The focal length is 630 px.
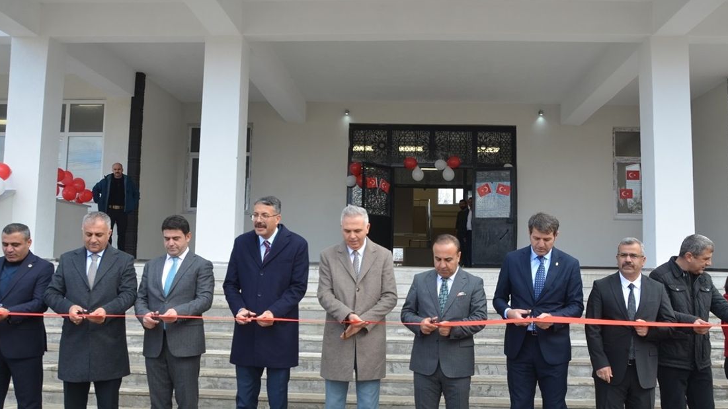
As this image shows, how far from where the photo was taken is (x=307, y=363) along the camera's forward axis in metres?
4.98

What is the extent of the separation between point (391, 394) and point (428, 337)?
55.0 inches

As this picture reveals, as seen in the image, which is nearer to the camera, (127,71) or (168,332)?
(168,332)

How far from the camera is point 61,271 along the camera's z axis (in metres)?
3.75

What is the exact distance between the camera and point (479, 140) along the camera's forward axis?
11742 millimetres

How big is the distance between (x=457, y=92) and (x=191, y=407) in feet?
27.8

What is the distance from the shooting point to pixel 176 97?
11848 mm

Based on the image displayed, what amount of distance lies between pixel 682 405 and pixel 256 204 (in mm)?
2717

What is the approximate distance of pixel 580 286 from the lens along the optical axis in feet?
11.8

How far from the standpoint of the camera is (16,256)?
12.5ft

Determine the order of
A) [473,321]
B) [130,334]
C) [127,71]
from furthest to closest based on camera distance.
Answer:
[127,71] > [130,334] > [473,321]

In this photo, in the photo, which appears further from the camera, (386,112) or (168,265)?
(386,112)

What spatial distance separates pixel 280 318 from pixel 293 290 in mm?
194

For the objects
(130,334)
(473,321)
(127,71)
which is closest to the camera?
(473,321)

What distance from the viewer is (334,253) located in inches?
146

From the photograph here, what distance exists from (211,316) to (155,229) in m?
5.99

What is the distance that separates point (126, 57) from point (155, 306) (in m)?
7.01

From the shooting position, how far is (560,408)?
3.43 m

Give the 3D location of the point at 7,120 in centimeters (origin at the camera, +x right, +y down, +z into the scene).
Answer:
(-423, -100, 754)

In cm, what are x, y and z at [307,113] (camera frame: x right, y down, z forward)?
(-107, -173, 1193)

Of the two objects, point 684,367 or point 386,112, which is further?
point 386,112

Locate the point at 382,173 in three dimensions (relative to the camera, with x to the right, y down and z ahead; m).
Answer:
(0.35, -0.58, 11.68)

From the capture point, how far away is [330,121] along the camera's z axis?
1187cm
